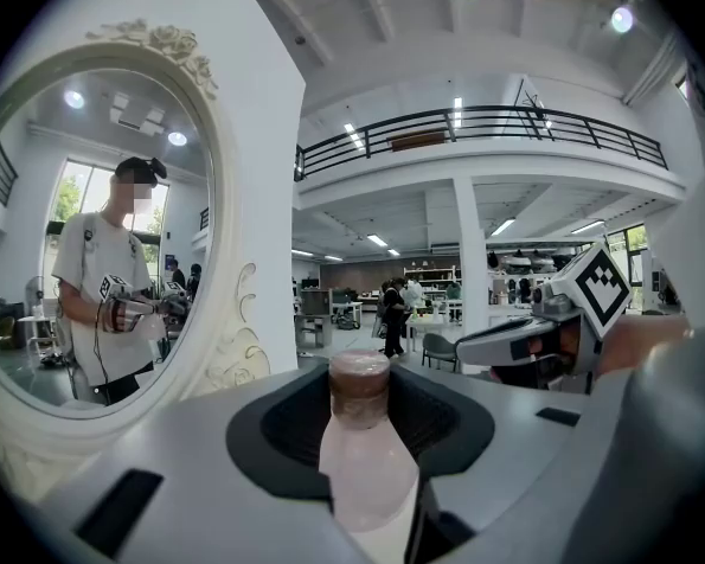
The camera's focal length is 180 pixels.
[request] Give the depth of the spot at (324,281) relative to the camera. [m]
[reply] 5.24
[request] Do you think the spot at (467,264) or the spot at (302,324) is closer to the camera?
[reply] spot at (467,264)
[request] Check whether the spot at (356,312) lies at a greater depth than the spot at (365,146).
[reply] yes
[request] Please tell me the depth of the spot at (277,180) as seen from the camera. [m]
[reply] 0.43
